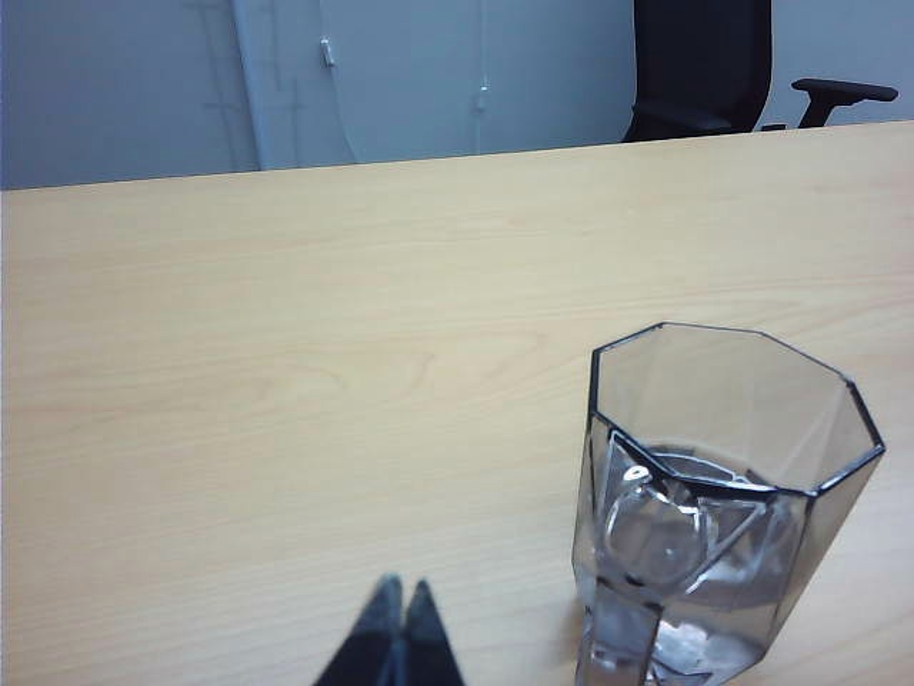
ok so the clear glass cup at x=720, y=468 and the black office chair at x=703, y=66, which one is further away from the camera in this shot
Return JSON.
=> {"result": "black office chair"}
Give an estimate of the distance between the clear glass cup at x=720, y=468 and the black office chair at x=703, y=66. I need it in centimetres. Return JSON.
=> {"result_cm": 159.9}
